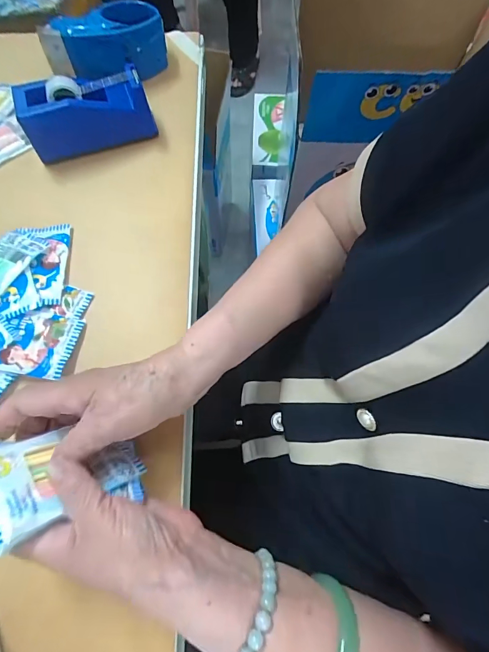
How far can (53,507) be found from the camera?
0.771ft

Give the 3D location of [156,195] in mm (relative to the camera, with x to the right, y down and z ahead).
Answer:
(-107, -158, 429)

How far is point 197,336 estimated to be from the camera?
0.288 meters

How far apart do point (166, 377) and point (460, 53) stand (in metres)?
0.813

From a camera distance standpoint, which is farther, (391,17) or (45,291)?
(391,17)

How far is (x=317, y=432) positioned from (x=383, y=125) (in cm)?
44.1

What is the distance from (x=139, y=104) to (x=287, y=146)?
2.236ft

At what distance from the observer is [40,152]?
430 millimetres

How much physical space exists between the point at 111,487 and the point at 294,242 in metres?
0.253

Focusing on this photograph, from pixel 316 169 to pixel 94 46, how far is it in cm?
35.8

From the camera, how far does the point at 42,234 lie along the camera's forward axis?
1.317 feet

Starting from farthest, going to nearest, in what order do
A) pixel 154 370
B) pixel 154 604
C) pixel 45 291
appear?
pixel 45 291 > pixel 154 370 > pixel 154 604

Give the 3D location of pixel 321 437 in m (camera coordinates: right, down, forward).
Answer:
(0.065, 0.094, 0.313)

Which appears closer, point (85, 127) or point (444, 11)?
point (85, 127)

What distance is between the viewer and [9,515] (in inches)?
8.78

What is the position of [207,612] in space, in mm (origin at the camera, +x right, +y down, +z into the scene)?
(-21, 163, 211)

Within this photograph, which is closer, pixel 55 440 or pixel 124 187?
pixel 55 440

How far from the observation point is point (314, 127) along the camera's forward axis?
0.518m

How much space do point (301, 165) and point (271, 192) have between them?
383 millimetres

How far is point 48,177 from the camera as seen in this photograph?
44.6 cm

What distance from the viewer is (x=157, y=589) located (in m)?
0.209

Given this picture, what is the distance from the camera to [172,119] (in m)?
0.488

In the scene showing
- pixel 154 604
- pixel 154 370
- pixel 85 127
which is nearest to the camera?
pixel 154 604
